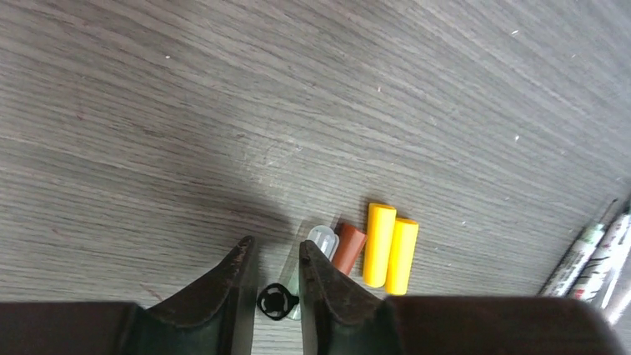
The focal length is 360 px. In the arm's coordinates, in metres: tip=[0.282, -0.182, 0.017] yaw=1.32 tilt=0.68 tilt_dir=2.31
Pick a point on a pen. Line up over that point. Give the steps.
Pen: at (568, 271)
Spot straight below the gripper: (271, 240)
Error right in the image ≈ 0.213 m
Error up in the image ≈ -0.058 m
Image right, in the arm's axes = (cos(yaw), sin(yaw)) = (cos(1.32), sin(1.32)) = (0.248, 0.969)
Image up, in the arm's axes = (-sin(yaw), cos(yaw)) = (-0.969, 0.248)
Move = error right × image right + error up × image up = 0.213 × (0.248, 0.969) + (-0.058) × (-0.969, 0.248) = (0.109, 0.192) m
Goal = tip + move = (0.282, -0.182) + (0.109, 0.192) = (0.391, 0.010) m
Distance to move = √(0.109² + 0.192²) = 0.221 m
Lined up before moving (within 0.02 m)? 0.221 ≥ 0.02, so no
